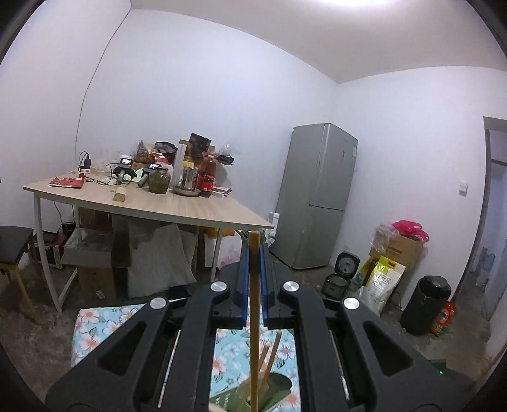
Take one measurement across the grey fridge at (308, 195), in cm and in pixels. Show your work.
Actual size ≈ 84.5 cm
Endpoints: (279, 189), (346, 204)
Size in pixels = sqrt((346 - 279)^2 + (204 - 189)^2) = 69 px
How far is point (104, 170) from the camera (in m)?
1.00
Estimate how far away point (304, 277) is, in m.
1.91
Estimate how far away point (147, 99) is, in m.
1.58
